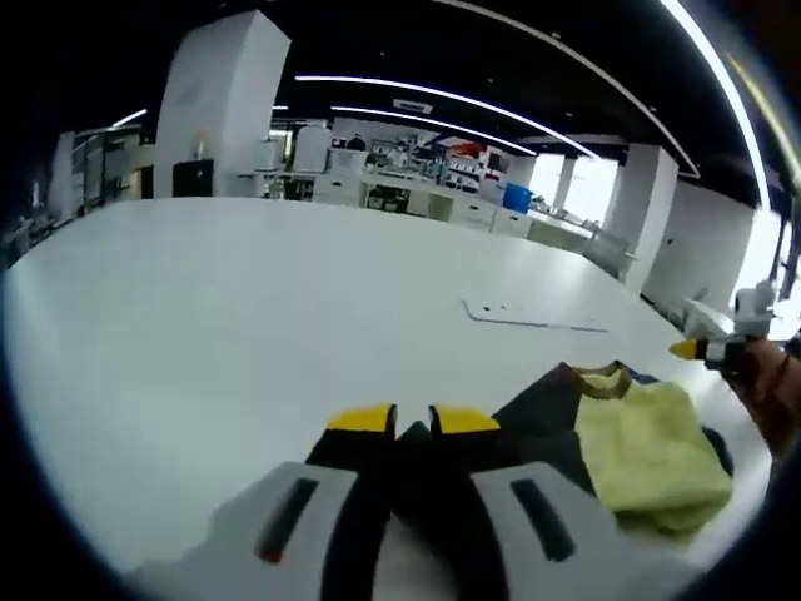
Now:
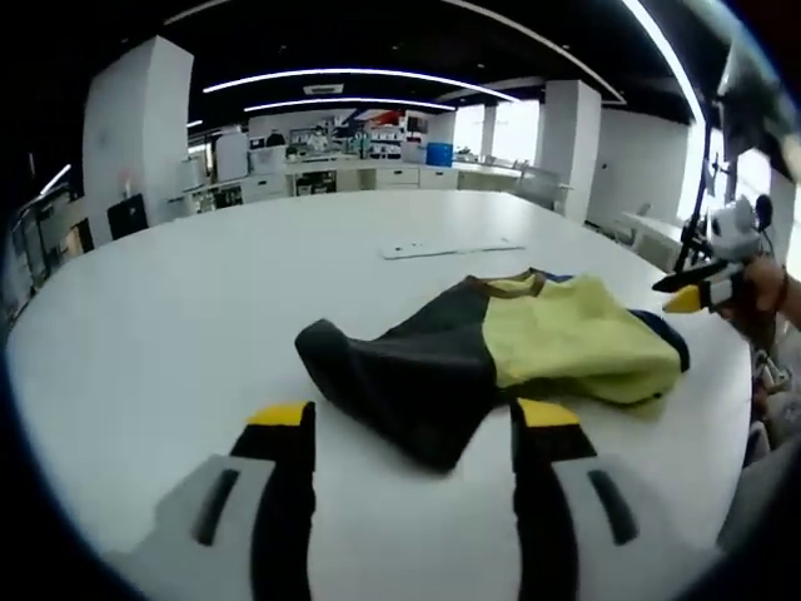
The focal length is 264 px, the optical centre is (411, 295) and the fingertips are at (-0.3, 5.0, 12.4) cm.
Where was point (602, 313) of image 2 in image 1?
[681, 434]
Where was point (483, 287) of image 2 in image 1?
[576, 380]
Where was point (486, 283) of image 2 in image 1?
[578, 375]
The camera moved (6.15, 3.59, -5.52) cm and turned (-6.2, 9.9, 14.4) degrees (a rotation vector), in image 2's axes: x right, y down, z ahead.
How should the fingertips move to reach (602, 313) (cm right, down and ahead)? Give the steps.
Match in image 1: (681, 434)
Lens distortion: too large to triangulate
Depth by eye ≈ 25.6 cm
Right of the camera ≈ 23.0 cm
Down from the camera ≈ 2.2 cm
From the fingertips = (right, down, depth) - fingertips = (23.0, 2.2, 25.6) - (-0.3, 5.0, 12.4) = (23.3, -2.8, 13.2) cm
Would closing now pinch that exact spot? no
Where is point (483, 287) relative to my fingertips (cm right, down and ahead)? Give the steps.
Match in image 1: (576, 380)
Lens distortion: too large to triangulate
Depth by eye ≈ 33.4 cm
Right of the camera ≈ 9.4 cm
Down from the camera ≈ -1.0 cm
From the fingertips = (right, down, depth) - fingertips = (9.4, -1.0, 33.4) - (-0.3, 5.0, 12.4) = (9.7, -6.0, 21.0) cm
Would closing now pinch that exact spot? no
